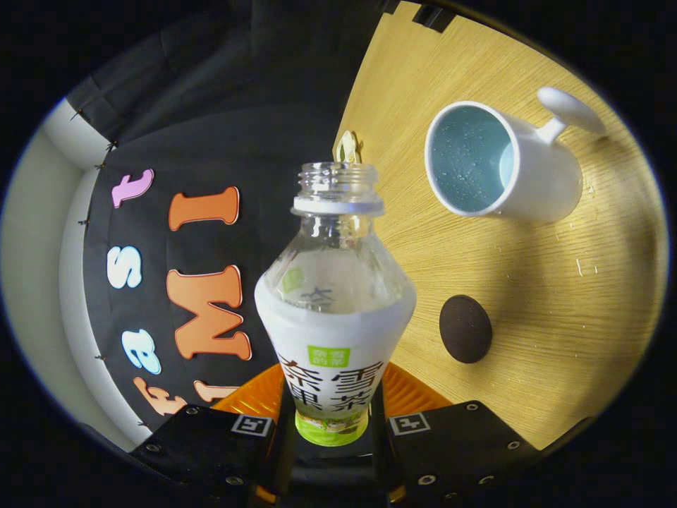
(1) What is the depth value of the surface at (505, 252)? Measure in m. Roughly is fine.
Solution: 0.21 meters
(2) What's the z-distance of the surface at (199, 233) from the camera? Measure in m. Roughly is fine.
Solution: 0.73 meters
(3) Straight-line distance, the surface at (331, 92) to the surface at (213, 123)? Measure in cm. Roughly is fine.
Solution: 62 centimeters
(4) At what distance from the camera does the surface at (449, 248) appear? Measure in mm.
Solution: 311 millimeters
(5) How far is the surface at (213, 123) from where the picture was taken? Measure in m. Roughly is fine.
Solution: 0.85 meters
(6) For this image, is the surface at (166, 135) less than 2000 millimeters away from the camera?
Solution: yes
